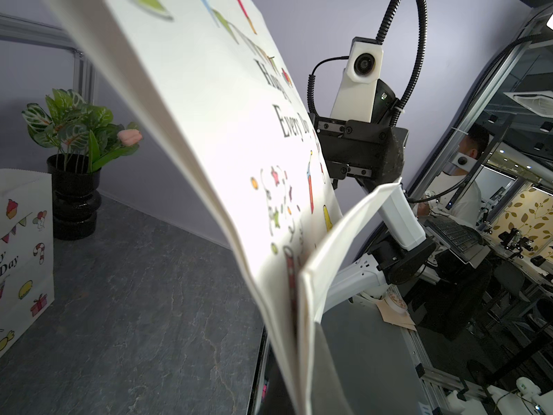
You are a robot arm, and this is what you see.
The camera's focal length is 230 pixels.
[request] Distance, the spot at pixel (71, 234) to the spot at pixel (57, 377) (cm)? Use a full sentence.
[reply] In the real scene, the spot at pixel (71, 234) and the spot at pixel (57, 377) are separated by 31.5 cm, point to point.
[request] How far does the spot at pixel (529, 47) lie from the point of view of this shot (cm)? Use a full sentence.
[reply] Measured from the camera, the spot at pixel (529, 47) is 51.1 cm away.
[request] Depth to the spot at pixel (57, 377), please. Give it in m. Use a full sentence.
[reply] Measured from the camera, the spot at pixel (57, 377) is 0.418 m away.
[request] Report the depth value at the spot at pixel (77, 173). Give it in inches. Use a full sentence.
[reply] From where the picture was taken, the spot at pixel (77, 173) is about 22.0 in away.
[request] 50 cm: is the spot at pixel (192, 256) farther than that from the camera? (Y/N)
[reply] Y.
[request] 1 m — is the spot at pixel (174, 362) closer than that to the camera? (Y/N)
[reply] Y.
